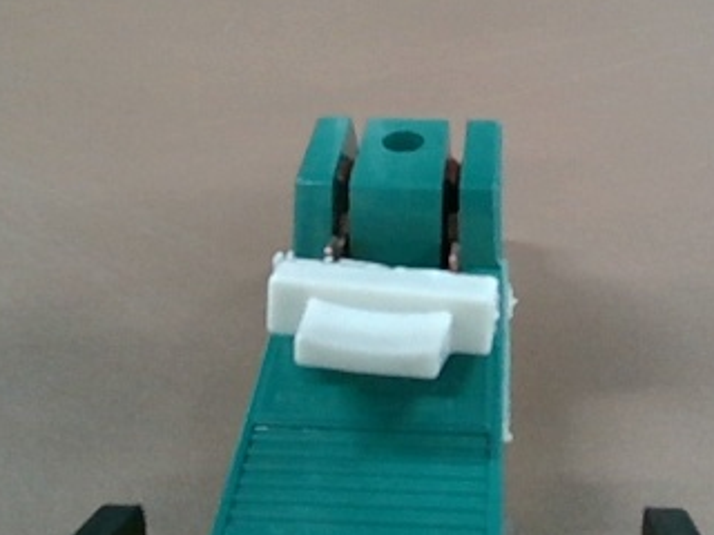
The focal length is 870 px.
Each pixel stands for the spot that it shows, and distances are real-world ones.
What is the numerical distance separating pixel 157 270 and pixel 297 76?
11.4cm

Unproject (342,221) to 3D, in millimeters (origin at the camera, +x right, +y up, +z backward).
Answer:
(-3, 9, -176)

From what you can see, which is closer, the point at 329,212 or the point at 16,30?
the point at 329,212

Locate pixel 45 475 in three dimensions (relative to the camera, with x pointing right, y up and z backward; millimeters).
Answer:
(-61, -41, -179)

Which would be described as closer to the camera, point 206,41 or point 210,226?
point 210,226

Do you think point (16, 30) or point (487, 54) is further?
point (16, 30)

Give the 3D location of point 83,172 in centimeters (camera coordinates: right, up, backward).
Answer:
(-8.2, 2.9, -27.0)

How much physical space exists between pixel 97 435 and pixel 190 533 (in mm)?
34

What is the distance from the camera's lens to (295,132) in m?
0.283

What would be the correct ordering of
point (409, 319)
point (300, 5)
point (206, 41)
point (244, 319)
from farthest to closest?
point (300, 5) > point (206, 41) > point (244, 319) > point (409, 319)

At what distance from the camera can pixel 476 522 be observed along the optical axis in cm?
12.7

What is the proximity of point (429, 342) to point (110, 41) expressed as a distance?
0.855 feet

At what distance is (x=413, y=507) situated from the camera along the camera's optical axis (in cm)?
13.0

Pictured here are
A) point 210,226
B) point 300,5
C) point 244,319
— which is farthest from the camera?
point 300,5

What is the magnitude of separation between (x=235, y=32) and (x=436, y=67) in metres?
0.088

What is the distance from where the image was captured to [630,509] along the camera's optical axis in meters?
0.160

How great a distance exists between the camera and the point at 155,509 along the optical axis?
17.0cm

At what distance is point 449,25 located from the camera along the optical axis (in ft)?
1.130

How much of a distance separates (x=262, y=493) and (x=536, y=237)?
4.77 inches

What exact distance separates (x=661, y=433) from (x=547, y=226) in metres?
0.076

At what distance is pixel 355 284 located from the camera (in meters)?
0.142

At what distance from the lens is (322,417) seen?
5.69 inches

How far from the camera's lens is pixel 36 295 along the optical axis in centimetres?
22.5
